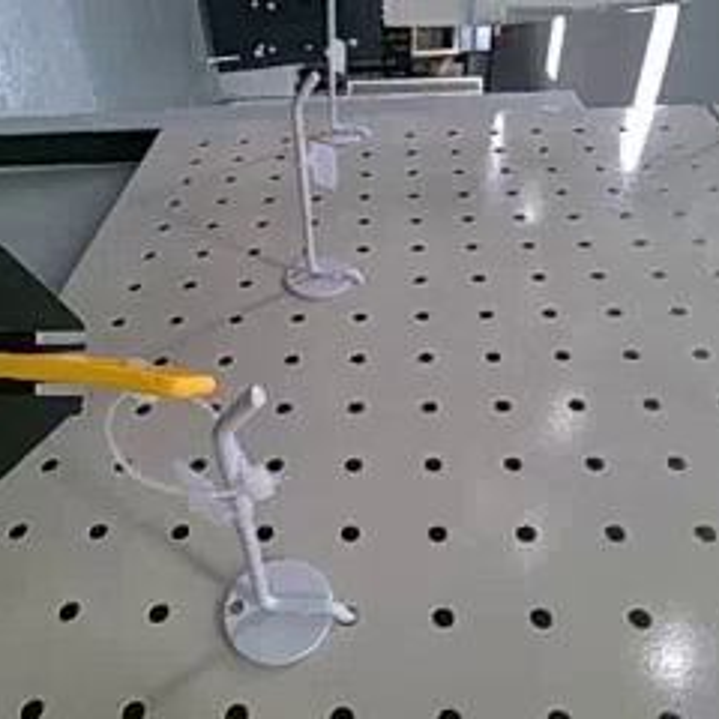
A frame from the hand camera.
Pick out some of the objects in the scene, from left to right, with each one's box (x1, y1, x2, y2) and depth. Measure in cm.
- white metal hook stand: [213, 386, 357, 665], 19.3 cm
- white metal hook stand: [285, 72, 365, 300], 32.1 cm
- white paper tag: [306, 141, 339, 189], 27.2 cm

